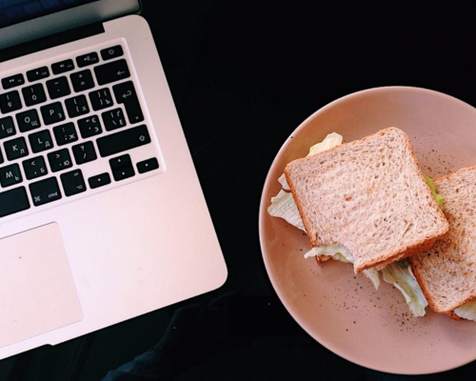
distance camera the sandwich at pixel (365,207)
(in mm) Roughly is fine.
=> 583 millimetres
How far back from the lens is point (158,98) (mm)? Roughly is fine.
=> 593 millimetres
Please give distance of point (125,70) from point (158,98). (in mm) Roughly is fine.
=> 32 millimetres
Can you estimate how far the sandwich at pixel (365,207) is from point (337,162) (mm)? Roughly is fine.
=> 40 millimetres
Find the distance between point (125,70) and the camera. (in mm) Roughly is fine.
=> 590 millimetres
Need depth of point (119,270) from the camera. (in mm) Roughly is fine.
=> 577 millimetres
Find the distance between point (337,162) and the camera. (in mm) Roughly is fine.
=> 590 millimetres
